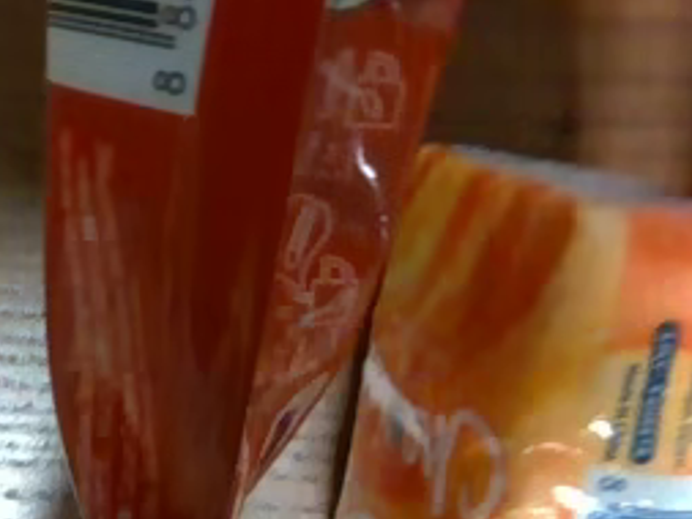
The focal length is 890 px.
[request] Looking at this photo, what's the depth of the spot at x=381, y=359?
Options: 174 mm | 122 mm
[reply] 122 mm
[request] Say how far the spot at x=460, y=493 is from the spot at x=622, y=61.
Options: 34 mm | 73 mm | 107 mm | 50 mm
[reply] 73 mm
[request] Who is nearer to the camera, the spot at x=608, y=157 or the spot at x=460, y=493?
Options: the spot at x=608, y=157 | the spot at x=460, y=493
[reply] the spot at x=460, y=493
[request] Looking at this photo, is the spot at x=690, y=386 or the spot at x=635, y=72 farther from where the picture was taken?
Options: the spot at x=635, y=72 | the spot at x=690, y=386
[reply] the spot at x=635, y=72
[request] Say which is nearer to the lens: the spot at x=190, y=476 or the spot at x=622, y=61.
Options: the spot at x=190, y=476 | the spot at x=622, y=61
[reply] the spot at x=190, y=476
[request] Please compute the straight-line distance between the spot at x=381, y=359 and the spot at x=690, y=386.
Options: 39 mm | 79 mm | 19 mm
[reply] 39 mm
